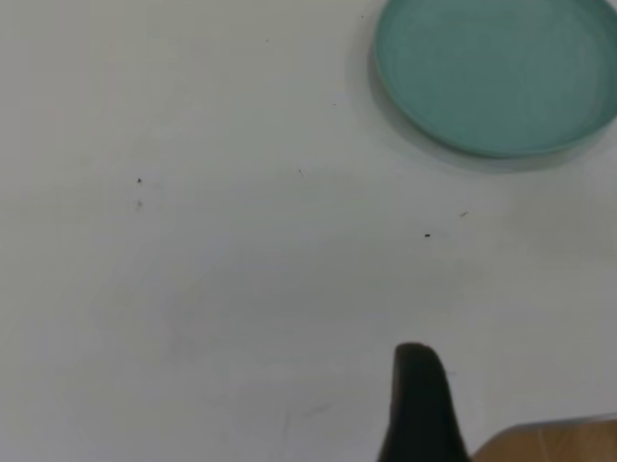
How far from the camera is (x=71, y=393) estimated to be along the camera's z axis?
0.419 metres

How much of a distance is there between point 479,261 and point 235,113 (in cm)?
21.4

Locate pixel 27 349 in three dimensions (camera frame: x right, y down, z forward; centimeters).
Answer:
(-17.9, 7.6, 43.2)

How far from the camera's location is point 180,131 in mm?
510

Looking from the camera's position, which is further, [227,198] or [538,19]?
[538,19]

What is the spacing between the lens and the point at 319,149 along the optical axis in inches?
19.76

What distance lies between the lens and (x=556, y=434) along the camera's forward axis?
412 millimetres

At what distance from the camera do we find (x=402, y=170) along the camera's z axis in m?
0.492

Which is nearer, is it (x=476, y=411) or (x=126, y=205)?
(x=476, y=411)

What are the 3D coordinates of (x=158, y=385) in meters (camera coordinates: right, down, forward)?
(-0.094, 0.097, 0.420)

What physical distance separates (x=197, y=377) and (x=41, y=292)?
0.123 meters

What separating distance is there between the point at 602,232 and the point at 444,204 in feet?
0.355

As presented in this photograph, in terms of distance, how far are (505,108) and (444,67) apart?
0.059 metres

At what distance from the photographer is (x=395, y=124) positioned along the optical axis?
0.511 meters

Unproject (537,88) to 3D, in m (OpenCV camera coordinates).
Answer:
(0.176, -0.110, 0.523)

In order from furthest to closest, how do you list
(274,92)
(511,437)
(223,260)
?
(274,92), (223,260), (511,437)

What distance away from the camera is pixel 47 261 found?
1.512 feet

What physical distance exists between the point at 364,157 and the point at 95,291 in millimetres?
212

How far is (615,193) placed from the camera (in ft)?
1.578

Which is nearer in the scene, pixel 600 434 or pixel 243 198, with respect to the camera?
pixel 600 434

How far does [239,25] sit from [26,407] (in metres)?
0.334

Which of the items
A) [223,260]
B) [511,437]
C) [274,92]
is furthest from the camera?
[274,92]

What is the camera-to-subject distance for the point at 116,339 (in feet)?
1.425
